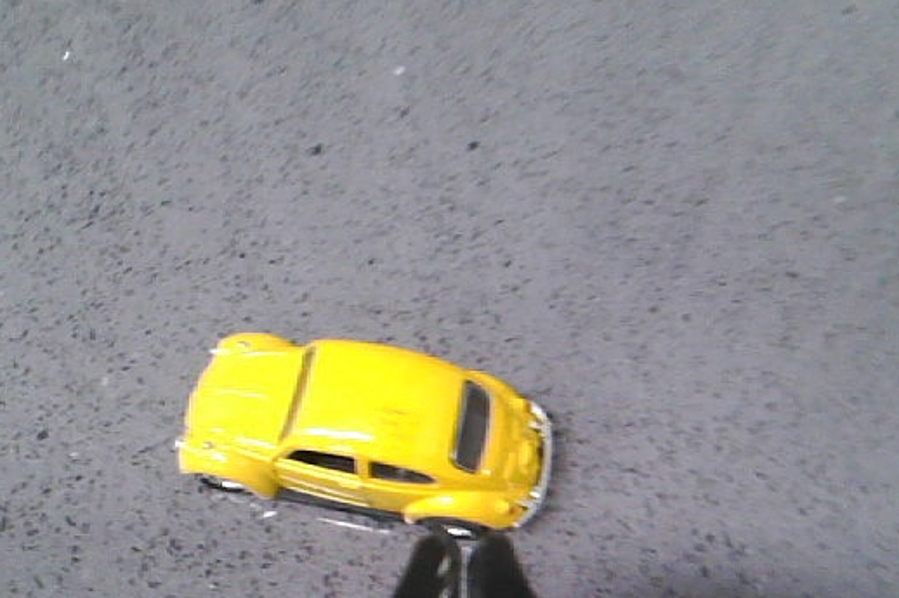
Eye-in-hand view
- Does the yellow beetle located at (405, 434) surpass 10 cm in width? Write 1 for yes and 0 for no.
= 0
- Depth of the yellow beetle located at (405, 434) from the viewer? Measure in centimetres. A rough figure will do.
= 23
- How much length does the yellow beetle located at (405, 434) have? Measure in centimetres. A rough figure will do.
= 11
